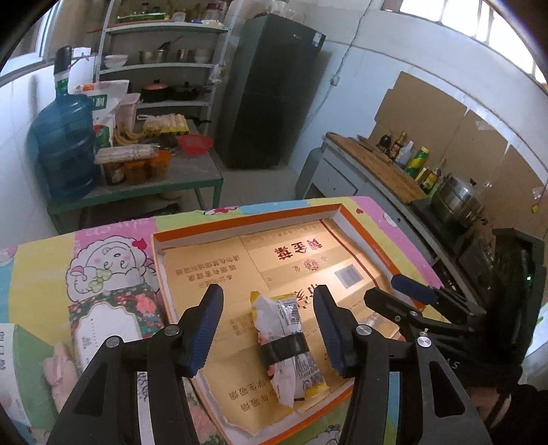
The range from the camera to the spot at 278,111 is 1.675 meters.
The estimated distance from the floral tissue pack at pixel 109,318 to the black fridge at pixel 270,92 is 1.860 meters.
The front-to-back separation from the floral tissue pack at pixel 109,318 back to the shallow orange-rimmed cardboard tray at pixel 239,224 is 0.154 meters.
